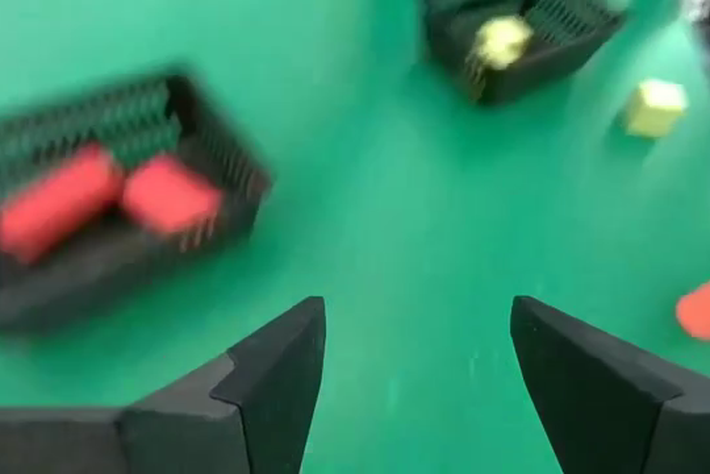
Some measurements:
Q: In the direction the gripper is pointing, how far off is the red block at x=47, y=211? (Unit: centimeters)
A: 12.6 cm.
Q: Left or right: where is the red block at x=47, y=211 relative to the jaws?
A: Left.
